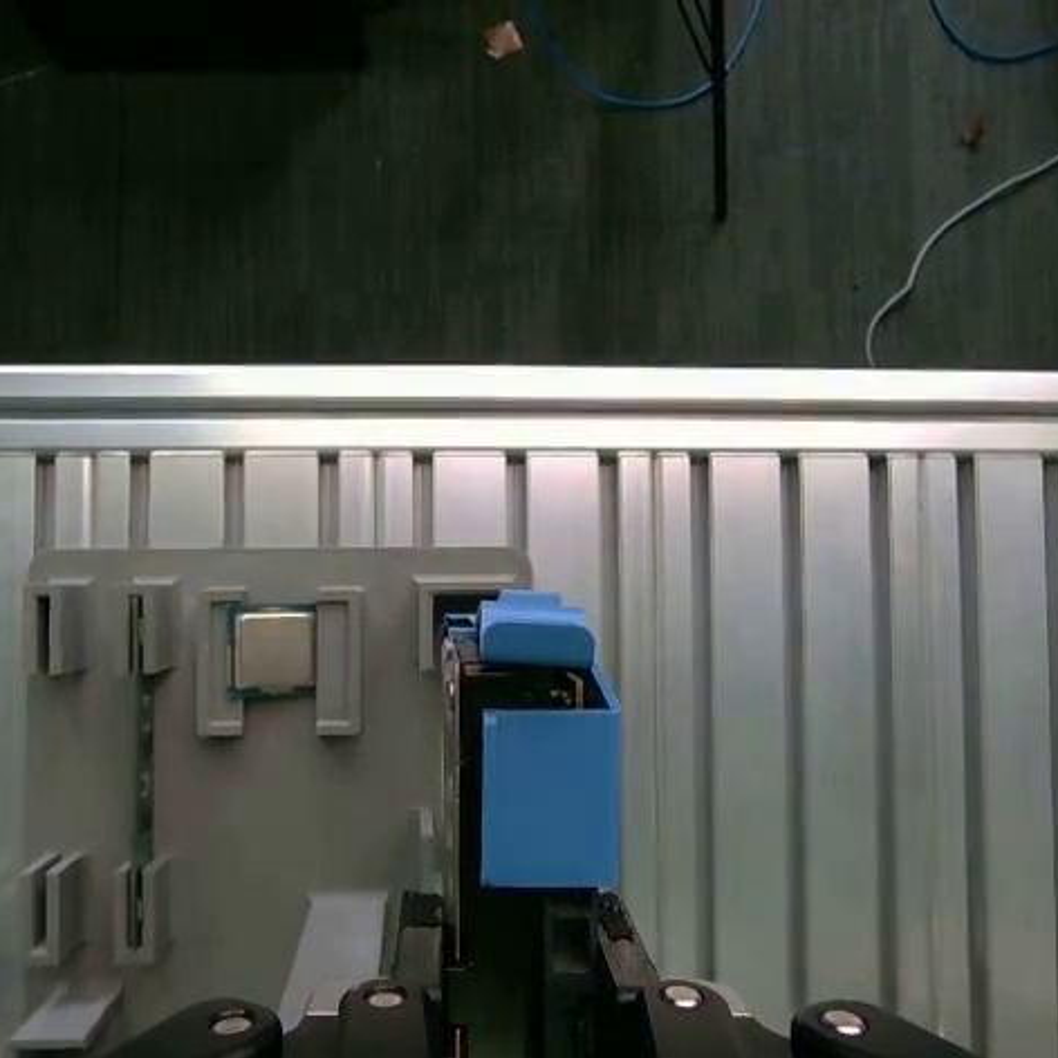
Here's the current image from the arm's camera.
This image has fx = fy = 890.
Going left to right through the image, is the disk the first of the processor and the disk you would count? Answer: no
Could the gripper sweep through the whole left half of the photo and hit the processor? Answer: yes
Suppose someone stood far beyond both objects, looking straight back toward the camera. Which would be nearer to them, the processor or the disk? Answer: the processor
